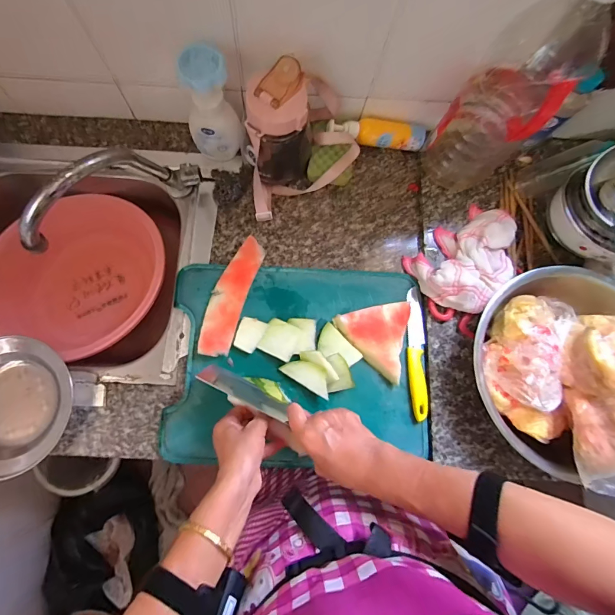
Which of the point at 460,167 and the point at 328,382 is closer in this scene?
the point at 328,382

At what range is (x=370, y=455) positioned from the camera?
16.59 inches

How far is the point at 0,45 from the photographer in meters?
0.46

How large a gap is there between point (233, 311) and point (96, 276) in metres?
0.33

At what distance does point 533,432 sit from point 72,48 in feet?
2.72

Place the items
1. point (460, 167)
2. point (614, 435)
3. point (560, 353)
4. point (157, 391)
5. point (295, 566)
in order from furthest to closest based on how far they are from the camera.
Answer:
point (460, 167) > point (157, 391) > point (560, 353) > point (614, 435) > point (295, 566)

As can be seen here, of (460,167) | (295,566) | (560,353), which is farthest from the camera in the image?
(460,167)

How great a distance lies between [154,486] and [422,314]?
1.03 meters

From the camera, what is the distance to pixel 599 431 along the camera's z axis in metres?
0.45

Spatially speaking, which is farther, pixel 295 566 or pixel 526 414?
pixel 526 414

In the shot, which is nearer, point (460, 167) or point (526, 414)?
point (526, 414)

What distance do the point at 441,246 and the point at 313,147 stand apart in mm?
265

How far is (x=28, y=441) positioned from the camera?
0.53m

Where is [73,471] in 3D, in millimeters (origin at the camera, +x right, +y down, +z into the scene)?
(-601, 412, 942)

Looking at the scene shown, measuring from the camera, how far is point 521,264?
0.60m

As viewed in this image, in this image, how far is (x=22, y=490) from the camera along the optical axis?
0.86 m

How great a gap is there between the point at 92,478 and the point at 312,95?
103.9cm

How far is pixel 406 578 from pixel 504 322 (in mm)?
358

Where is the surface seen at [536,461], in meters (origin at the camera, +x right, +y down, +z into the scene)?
(0.288, 0.191, 0.501)

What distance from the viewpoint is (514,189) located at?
603mm

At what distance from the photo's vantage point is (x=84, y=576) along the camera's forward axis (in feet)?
3.41

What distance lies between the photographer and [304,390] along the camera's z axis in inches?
22.02

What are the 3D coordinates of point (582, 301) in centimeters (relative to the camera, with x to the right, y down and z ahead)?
(40.7, -1.4, 57.1)
